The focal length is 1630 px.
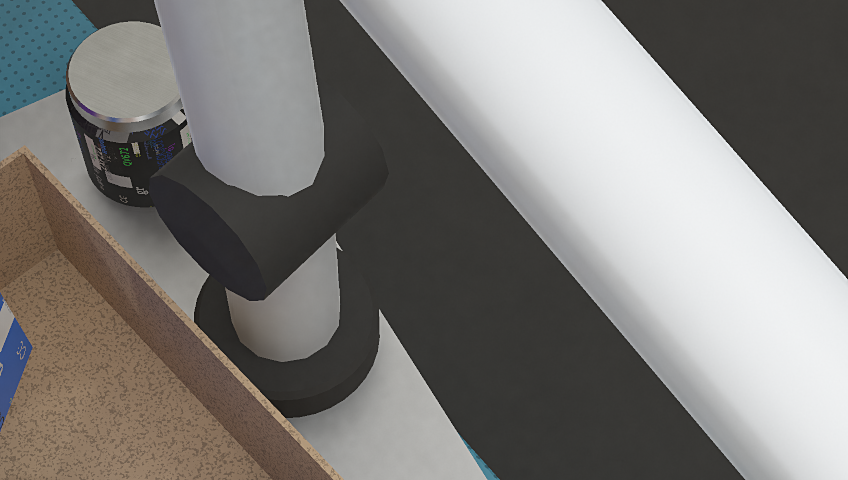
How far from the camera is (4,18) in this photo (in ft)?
3.941

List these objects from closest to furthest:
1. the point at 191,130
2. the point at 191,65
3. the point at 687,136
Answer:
1. the point at 687,136
2. the point at 191,65
3. the point at 191,130

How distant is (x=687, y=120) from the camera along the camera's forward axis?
0.543m

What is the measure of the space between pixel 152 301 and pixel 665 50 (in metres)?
1.118

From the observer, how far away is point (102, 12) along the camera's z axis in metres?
1.978

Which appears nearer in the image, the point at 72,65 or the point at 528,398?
the point at 72,65

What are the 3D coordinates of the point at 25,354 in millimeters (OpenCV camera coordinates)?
(-238, 69, 977)

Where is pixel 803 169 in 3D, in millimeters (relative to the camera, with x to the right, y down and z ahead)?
(436, -81, 1876)

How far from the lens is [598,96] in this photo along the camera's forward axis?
53.5 centimetres

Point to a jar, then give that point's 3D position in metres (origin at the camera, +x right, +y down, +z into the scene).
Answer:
(125, 108), at (-0.189, -0.083, 1.034)

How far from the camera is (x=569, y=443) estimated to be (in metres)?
1.700

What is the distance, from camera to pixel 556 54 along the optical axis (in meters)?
0.538

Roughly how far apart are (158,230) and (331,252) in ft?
0.668

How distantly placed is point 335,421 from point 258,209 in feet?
0.754

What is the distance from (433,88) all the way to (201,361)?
0.447m

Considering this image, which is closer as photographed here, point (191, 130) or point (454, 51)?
point (454, 51)

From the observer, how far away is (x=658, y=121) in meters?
0.536

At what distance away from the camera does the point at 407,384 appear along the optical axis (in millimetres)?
1054
